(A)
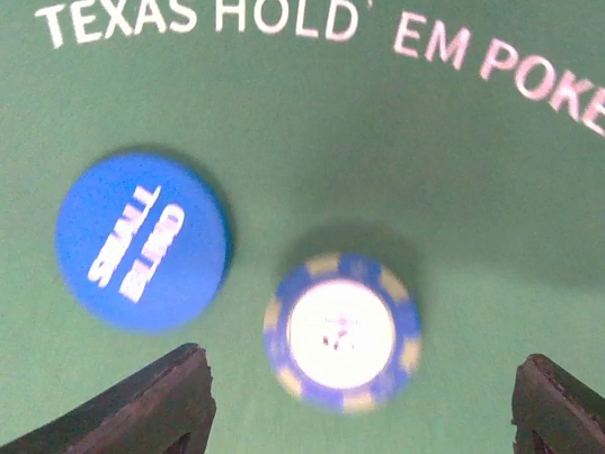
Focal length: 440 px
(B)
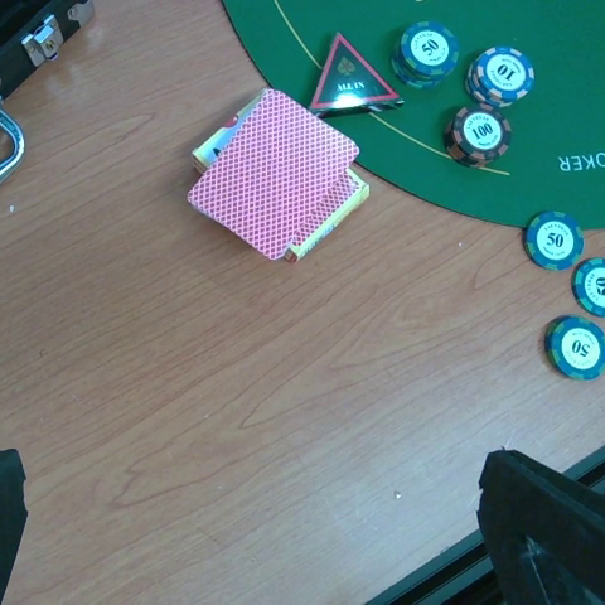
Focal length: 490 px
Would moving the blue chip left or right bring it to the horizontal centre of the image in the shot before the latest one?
Right.
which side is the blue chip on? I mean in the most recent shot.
Right.
